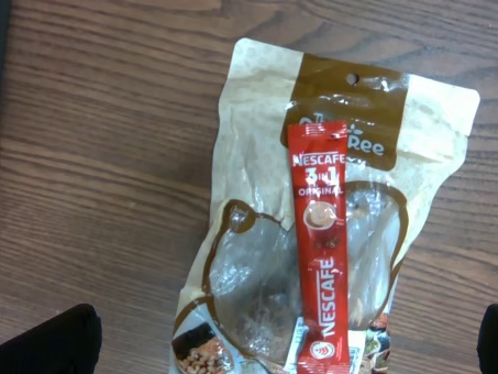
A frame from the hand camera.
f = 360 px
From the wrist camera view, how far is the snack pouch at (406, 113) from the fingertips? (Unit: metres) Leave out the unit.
0.167
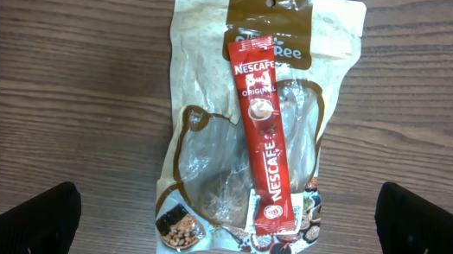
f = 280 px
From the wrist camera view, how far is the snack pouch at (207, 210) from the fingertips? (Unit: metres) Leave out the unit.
0.148
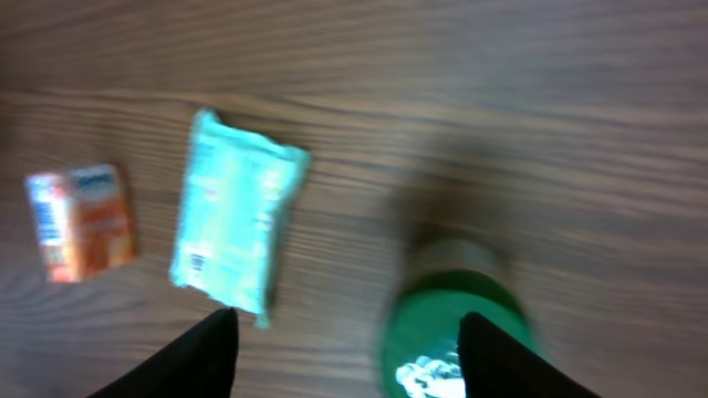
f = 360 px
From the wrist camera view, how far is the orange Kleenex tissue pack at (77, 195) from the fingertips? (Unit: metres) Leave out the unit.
0.232
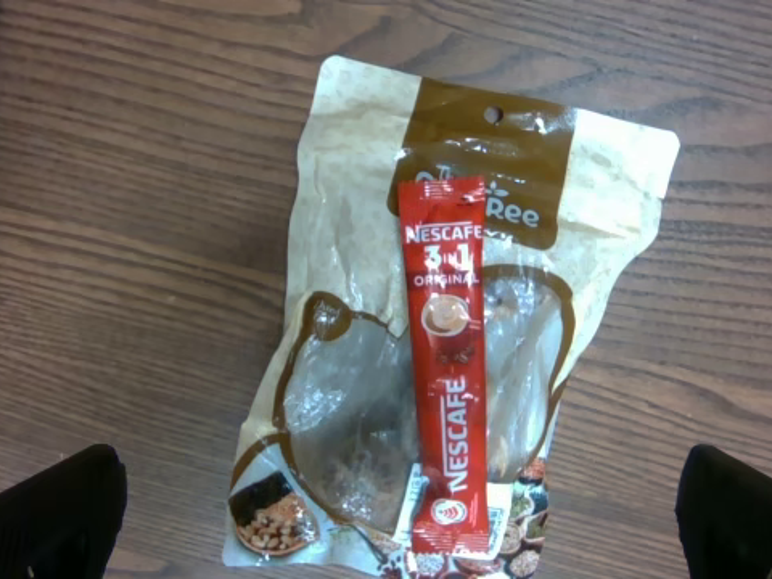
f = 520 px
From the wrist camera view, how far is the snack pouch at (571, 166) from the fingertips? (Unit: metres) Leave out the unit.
0.167
